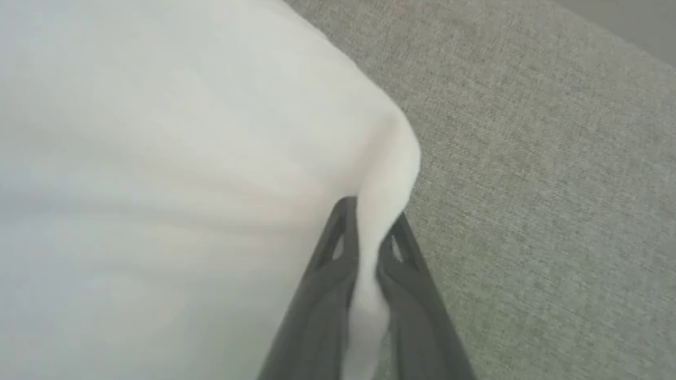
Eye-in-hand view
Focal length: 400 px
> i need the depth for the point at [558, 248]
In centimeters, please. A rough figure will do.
12
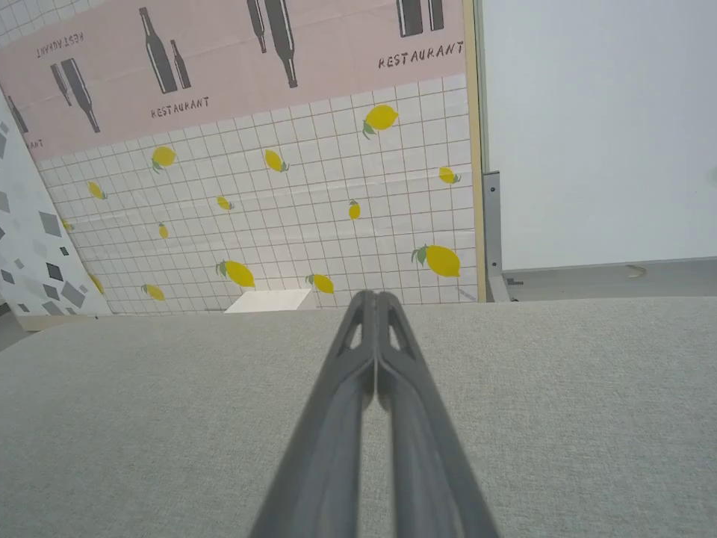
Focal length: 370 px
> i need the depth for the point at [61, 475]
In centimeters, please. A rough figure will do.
29
